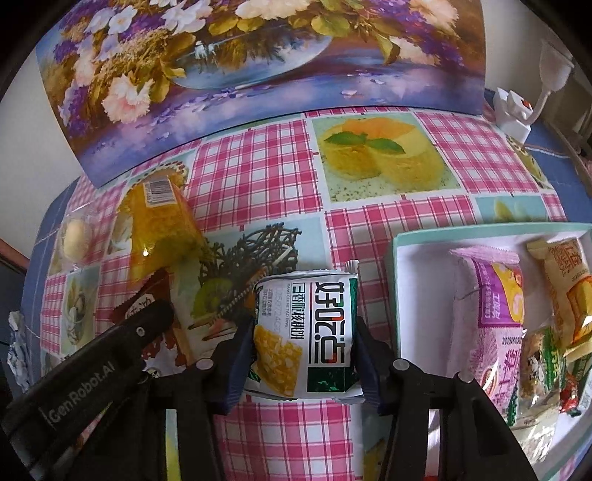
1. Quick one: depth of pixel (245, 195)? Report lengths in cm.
Approx. 17.7 cm.
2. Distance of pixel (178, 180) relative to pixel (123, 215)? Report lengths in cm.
Approx. 8.7 cm.
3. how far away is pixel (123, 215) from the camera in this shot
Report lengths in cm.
Approx. 20.6 cm.
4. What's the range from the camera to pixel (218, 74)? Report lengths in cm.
Approx. 16.6 cm.
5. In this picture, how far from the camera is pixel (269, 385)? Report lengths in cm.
Approx. 9.6 cm.
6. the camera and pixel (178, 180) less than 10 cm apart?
No.
